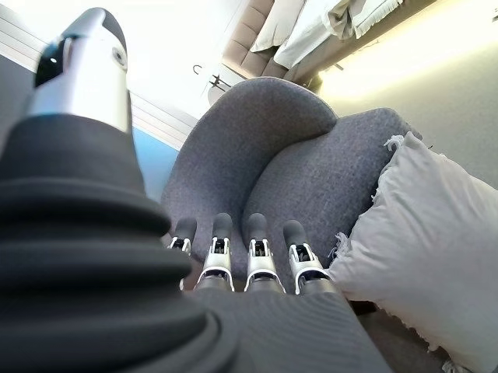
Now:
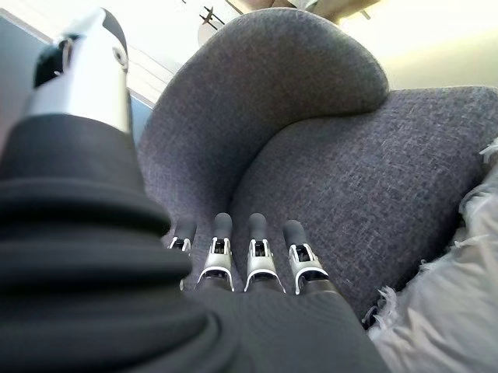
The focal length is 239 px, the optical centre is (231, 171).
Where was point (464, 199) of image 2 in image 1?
[380, 174]
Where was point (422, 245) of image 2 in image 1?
[358, 205]
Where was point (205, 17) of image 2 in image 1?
[214, 82]
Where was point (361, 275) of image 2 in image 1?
[322, 226]
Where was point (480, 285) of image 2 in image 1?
[385, 216]
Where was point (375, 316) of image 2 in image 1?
[334, 251]
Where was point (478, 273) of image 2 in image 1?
[383, 209]
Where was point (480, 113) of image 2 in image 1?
[380, 123]
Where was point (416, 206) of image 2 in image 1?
[348, 180]
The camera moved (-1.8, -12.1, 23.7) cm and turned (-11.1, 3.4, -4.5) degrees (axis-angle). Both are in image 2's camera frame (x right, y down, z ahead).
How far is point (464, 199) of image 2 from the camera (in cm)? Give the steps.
In image 1: (380, 174)
Lens distortion: too large to triangulate
Depth ≈ 35.2 cm
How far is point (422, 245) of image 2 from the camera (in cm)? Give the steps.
In image 1: (358, 205)
Lens distortion: too large to triangulate
Depth ≈ 35.6 cm
